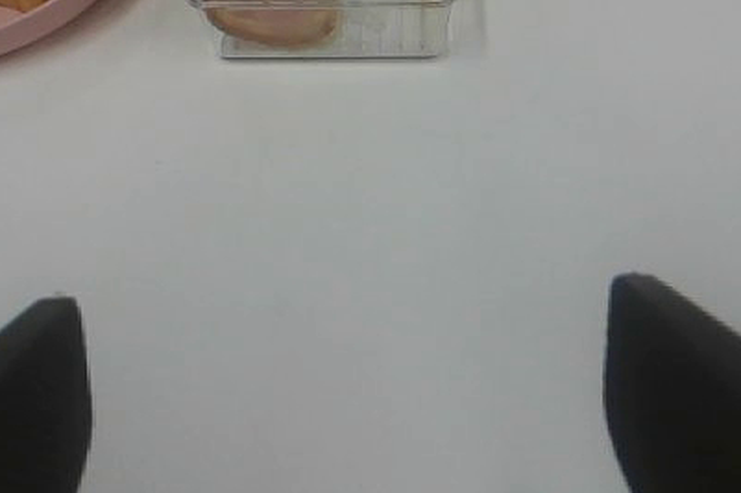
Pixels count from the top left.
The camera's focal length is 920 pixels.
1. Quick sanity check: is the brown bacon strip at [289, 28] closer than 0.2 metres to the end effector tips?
No.
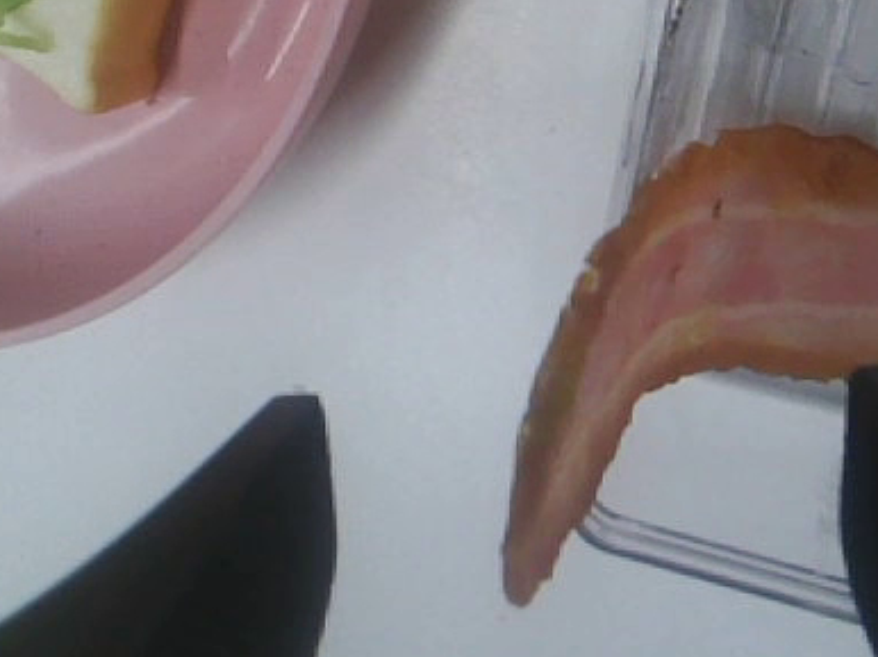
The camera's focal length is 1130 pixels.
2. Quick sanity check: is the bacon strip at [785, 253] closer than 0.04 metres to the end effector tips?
No.
